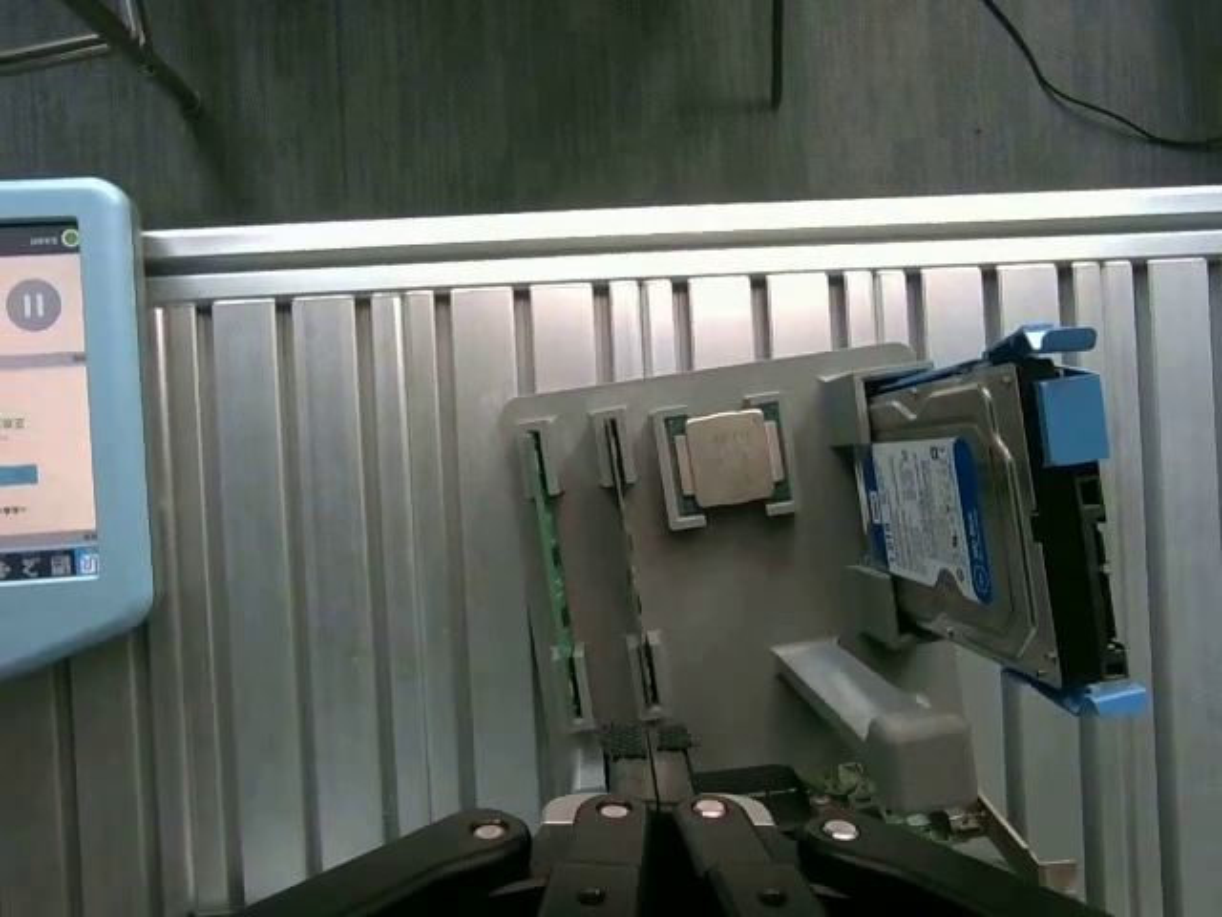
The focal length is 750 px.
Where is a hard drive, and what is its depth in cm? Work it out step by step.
Position in the image: (982, 507)
Edge pixels: (973, 366), (1002, 665)
Size in pixels = sqrt((1002 - 973)^2 + (665 - 366)^2) = 300 px
Actual size: about 10.3 cm
Distance from the camera = focal length * actual size / size in pixels = 750 * 10.3 / 300 = 25.8 cm
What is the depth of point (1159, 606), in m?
0.386
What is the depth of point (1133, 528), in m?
0.385
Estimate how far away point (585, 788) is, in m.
0.336
